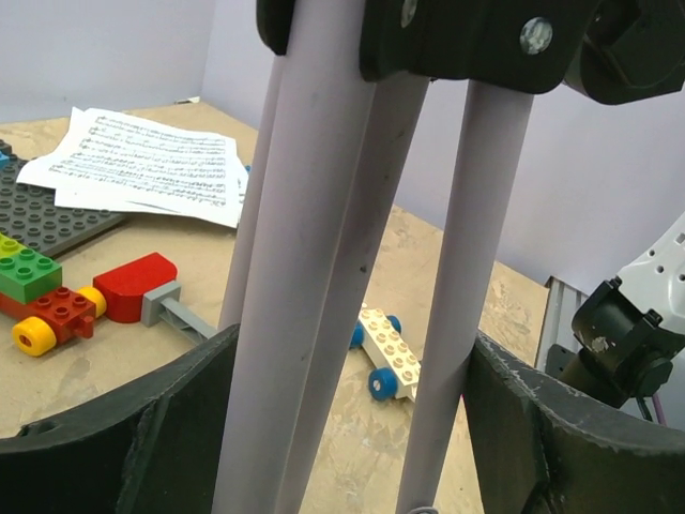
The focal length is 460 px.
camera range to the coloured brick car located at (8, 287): 34.6cm
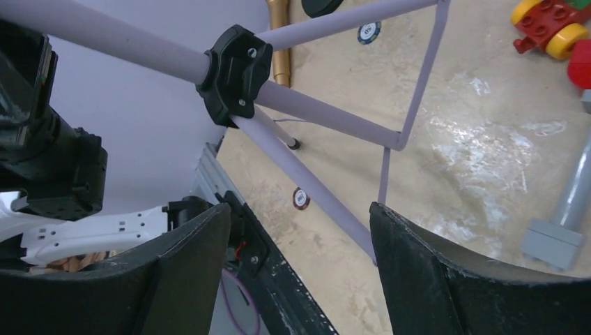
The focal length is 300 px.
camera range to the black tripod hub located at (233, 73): 17.8cm
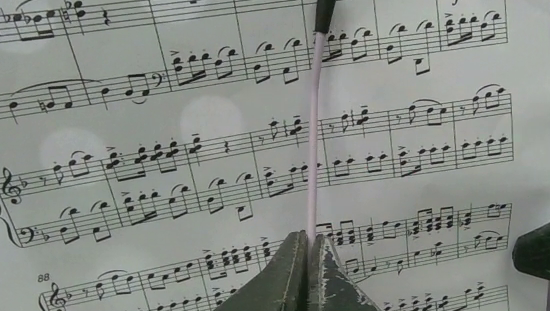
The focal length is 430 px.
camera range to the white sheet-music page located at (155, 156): 14.2cm
